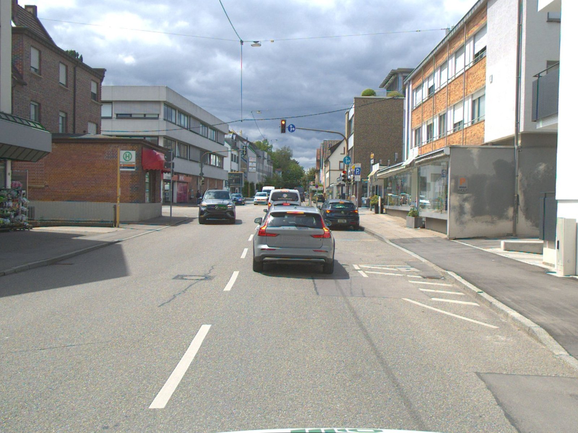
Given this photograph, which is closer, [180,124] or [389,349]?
[389,349]

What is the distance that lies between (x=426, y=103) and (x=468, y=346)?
33419 millimetres

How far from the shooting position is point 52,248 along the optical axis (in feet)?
57.4

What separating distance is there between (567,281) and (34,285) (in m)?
10.4

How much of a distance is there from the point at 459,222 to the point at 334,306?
47.5 ft

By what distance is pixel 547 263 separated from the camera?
1458cm

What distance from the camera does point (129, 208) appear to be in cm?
3124

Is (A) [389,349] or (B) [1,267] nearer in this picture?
(A) [389,349]

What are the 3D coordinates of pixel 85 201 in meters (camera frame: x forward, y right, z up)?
(31.37, -10.83, 0.78)

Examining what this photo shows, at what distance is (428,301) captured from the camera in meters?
9.68

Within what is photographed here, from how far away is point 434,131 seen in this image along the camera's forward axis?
36196 millimetres

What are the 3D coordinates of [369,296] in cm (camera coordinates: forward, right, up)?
(1005, 140, -132)

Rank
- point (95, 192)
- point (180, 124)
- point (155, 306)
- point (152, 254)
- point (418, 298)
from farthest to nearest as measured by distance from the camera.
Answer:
1. point (180, 124)
2. point (95, 192)
3. point (152, 254)
4. point (418, 298)
5. point (155, 306)

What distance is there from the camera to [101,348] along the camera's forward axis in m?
6.19

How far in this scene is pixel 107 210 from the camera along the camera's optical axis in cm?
3128

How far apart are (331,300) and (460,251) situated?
9770 millimetres

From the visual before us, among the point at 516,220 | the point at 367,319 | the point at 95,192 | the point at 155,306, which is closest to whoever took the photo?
the point at 367,319

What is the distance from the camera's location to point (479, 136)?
27160 millimetres

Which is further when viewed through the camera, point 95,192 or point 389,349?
point 95,192

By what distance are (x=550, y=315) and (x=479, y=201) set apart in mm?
14745

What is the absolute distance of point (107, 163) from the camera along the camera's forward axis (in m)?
31.2

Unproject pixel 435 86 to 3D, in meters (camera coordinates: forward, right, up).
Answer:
(35.95, 9.09, 7.70)

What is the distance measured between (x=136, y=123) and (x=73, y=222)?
38.6 m
